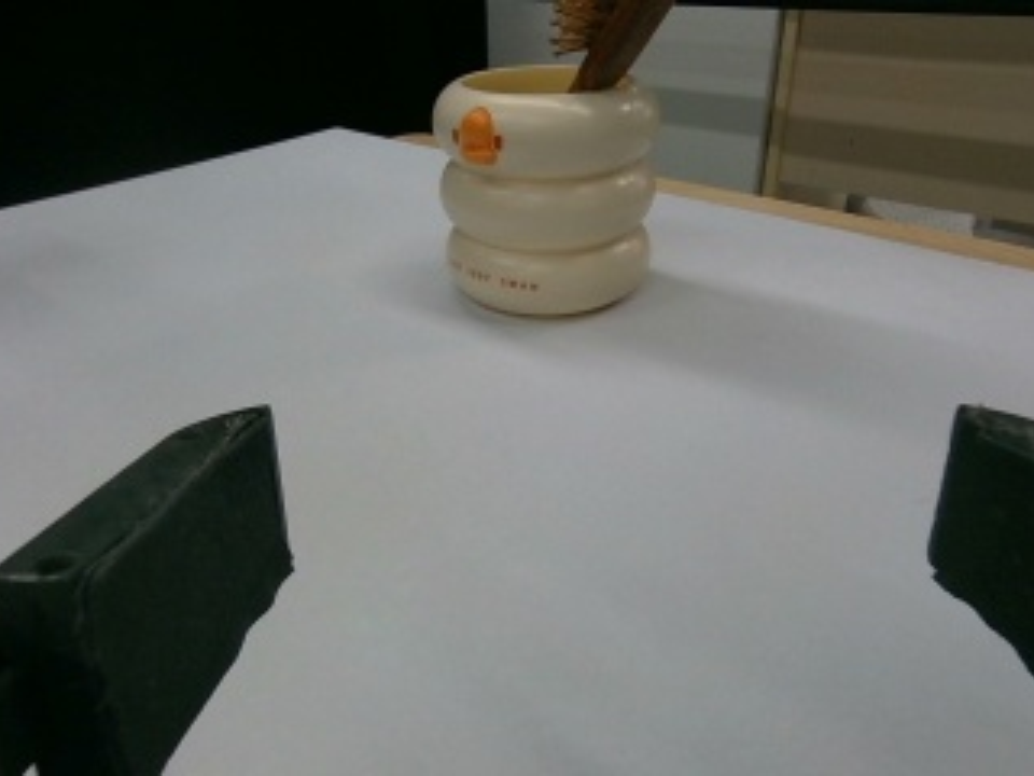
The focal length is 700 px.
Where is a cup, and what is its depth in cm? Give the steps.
Location: (547, 192)
Endpoints: (441, 190), (654, 190)
Size in pixels = 654 - 441 = 213 px
Physical size ~ 9.8 cm
Distance from the camera = focal length * physical size / size in pixels = 700 * 9.8 / 213 = 32.2 cm
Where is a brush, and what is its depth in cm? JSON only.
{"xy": [612, 33], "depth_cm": 27.3}
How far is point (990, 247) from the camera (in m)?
0.447
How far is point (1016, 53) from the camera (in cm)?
113.6
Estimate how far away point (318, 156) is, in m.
0.596
